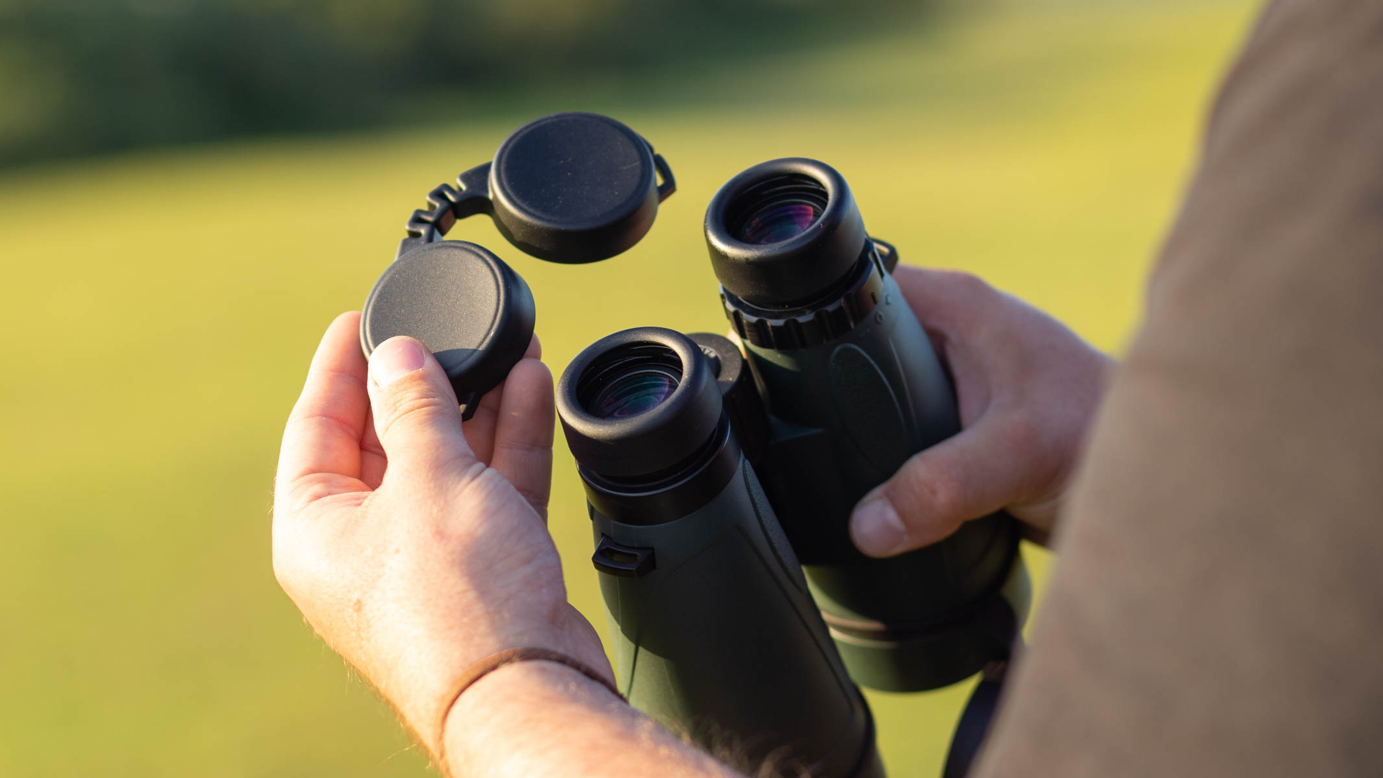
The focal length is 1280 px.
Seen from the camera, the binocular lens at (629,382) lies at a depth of 0.31 m.
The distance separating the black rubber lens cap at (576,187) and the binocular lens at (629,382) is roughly 0.07 m.
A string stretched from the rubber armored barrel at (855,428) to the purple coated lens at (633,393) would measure 0.06 m.
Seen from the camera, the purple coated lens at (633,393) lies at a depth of 0.31 m.
